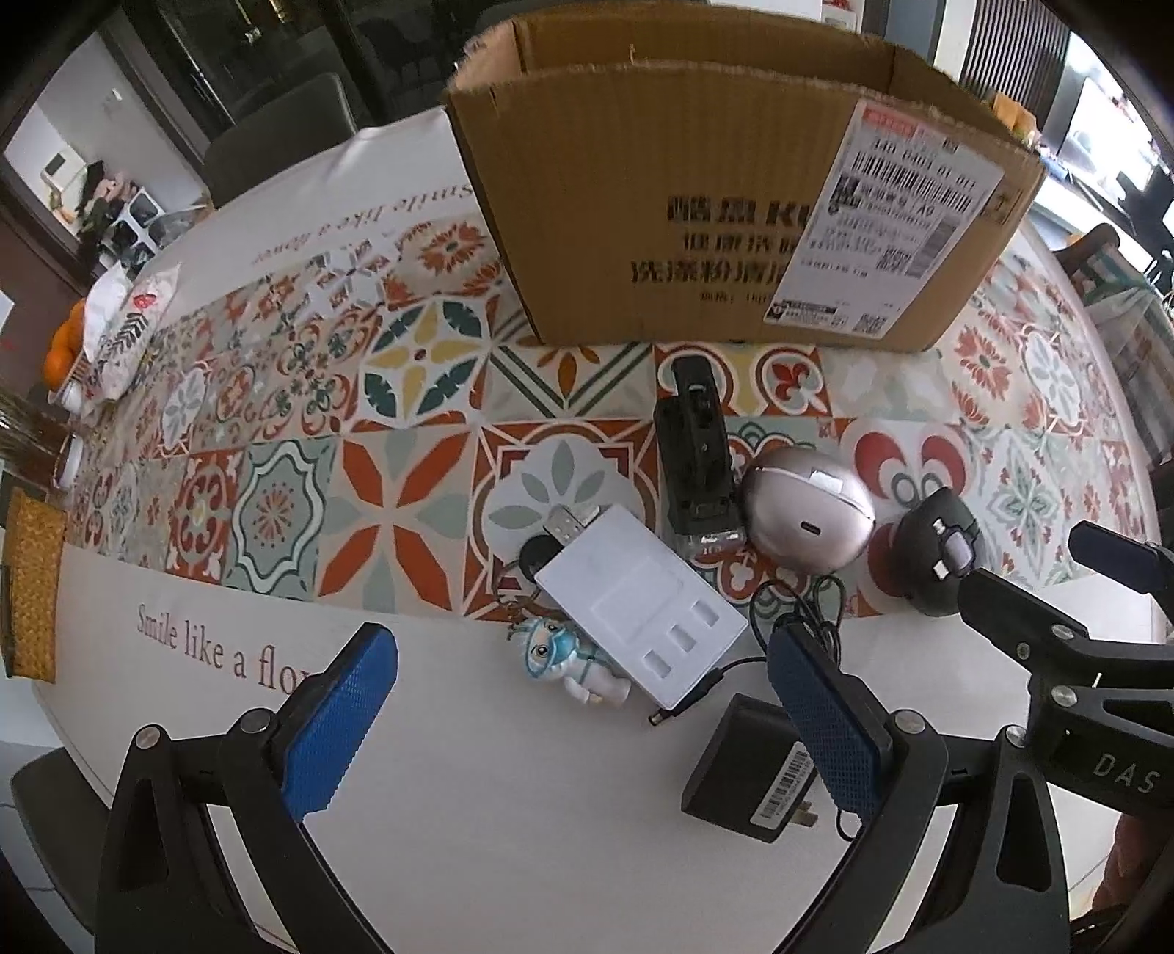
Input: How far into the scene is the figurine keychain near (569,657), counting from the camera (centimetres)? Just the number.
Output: 16.2
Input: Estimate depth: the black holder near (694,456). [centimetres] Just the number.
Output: 17.5
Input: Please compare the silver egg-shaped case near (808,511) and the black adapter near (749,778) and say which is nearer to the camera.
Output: black adapter
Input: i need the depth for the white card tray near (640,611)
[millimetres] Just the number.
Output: 167
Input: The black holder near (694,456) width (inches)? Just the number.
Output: 1.2
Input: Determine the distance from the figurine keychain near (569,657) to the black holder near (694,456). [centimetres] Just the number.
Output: 9.2
